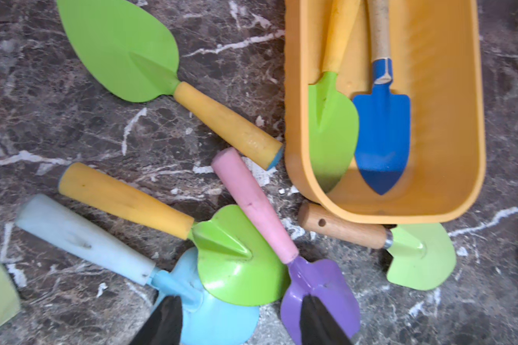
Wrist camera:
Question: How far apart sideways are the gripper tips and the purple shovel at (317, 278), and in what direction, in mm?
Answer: Close to 65mm right.

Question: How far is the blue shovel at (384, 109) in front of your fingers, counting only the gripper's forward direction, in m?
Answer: 0.191m.

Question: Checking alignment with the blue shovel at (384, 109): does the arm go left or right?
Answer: Should be right.

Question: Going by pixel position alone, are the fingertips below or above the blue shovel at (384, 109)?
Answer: The fingertips appear below the blue shovel at (384, 109) in the image.

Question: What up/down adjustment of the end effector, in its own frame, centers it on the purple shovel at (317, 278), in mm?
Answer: Move 93mm down.

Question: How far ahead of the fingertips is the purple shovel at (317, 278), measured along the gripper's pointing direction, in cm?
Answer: 9.2cm or so.

